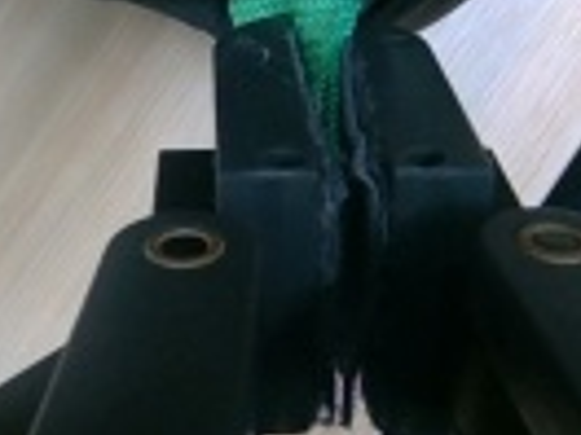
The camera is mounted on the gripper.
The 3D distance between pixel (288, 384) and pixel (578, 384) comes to 32mm.
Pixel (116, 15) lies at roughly 179mm from the camera.
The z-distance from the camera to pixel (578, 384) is 64mm.
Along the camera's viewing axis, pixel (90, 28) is 179mm out.
